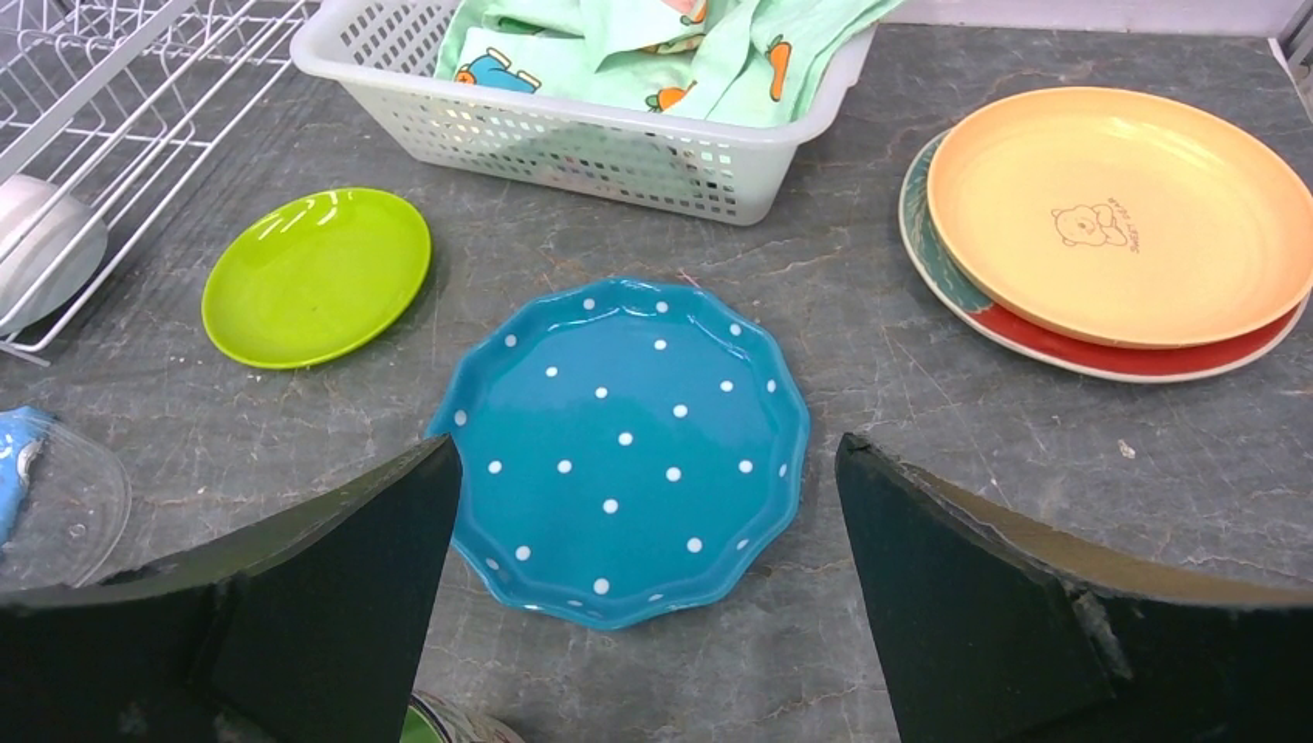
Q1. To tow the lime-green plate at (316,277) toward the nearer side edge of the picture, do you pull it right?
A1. no

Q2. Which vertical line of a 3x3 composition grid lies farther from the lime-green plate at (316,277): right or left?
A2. right

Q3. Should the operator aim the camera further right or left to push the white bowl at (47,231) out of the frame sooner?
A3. right

